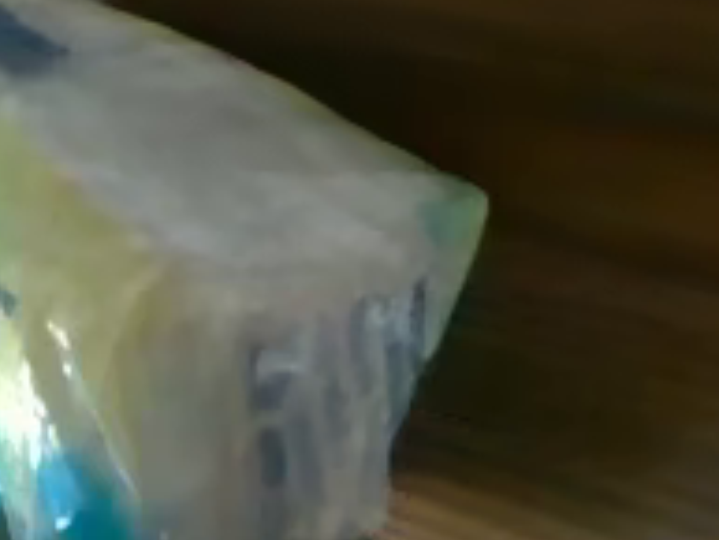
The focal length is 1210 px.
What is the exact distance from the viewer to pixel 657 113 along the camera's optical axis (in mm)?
78

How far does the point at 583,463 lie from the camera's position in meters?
0.09

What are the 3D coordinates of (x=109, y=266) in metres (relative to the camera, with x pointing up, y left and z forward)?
(0.000, 0.014, 0.068)

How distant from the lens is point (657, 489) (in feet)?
0.30

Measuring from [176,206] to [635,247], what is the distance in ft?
0.10

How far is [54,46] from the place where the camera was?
0.09 metres

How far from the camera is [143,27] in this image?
0.303 feet

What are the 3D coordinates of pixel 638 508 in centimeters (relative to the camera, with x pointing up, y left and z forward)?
(-1.7, -1.9, 9.3)

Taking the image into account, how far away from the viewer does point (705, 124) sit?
0.08 m

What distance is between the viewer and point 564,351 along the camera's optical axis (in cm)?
9.0

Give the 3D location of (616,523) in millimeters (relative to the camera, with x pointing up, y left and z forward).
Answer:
(-18, -18, 95)

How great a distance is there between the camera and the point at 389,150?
3.42 inches

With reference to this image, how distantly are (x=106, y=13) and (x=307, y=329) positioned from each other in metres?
0.04

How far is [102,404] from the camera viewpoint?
6.7 cm
